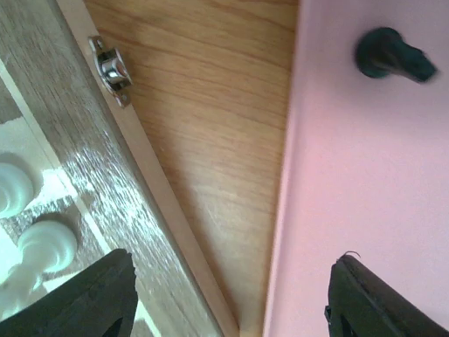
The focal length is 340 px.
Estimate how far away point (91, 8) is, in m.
0.121
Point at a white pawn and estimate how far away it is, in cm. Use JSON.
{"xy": [48, 245], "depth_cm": 11.6}
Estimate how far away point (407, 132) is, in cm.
13.6
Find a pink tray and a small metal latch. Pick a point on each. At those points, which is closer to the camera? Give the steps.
Pink tray: at (397, 173), depth ≈ 14.2 cm
Small metal latch: at (110, 65), depth ≈ 11.4 cm
Depths: 11.4 < 14.2
Closer to the camera: small metal latch
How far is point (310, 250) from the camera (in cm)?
15.5
